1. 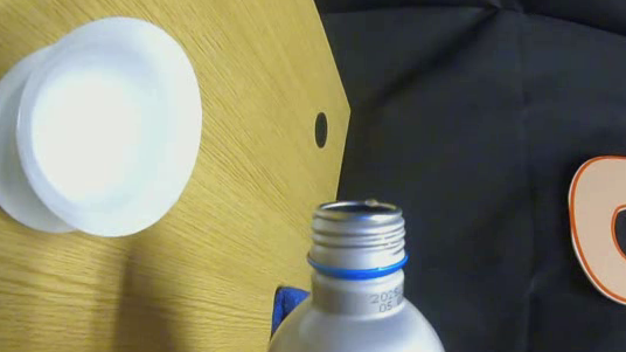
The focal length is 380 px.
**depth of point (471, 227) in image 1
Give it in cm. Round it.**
About 50 cm

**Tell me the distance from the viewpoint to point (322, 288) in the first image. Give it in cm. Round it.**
About 9 cm

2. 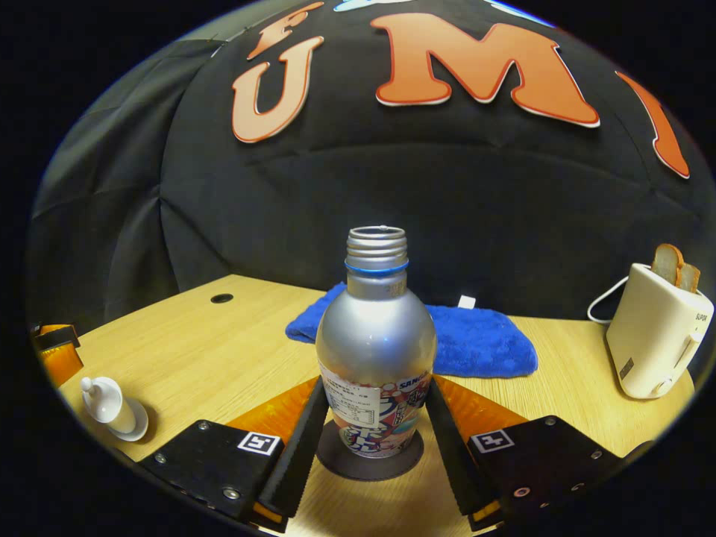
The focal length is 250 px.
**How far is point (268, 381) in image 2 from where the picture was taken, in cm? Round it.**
About 23 cm

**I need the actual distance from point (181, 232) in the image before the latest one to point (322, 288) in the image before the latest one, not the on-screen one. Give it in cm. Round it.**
About 21 cm

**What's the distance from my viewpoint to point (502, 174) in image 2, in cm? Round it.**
About 26 cm

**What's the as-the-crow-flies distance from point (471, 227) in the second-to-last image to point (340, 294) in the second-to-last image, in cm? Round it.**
About 47 cm

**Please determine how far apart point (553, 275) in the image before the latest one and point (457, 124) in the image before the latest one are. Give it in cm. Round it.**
About 32 cm

